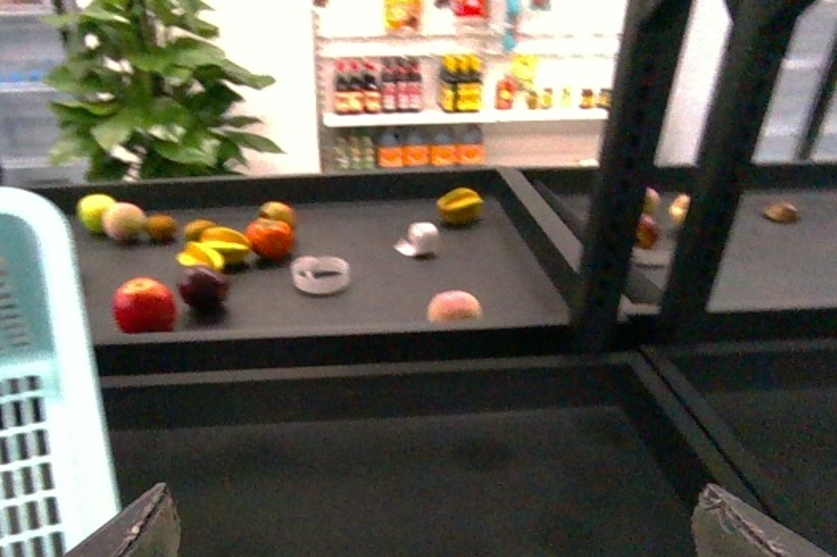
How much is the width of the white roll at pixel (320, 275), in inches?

approx. 4.1 in

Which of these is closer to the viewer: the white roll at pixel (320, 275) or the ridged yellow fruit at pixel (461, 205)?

the white roll

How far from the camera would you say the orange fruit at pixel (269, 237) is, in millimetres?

approx. 1213 mm

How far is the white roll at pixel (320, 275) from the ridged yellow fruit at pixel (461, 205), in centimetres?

approx. 38.0 cm

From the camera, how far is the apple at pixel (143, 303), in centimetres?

approx. 98.3 cm

